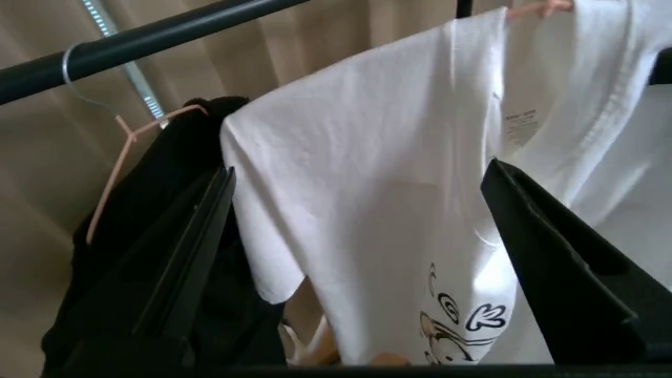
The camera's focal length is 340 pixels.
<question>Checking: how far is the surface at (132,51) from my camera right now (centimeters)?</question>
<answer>25.2</answer>
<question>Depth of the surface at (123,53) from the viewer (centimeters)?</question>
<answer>25.0</answer>
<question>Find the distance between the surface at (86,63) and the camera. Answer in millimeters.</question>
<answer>243</answer>
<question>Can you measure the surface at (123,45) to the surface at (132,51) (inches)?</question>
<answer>0.3</answer>
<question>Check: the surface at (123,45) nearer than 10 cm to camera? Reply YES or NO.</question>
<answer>NO</answer>
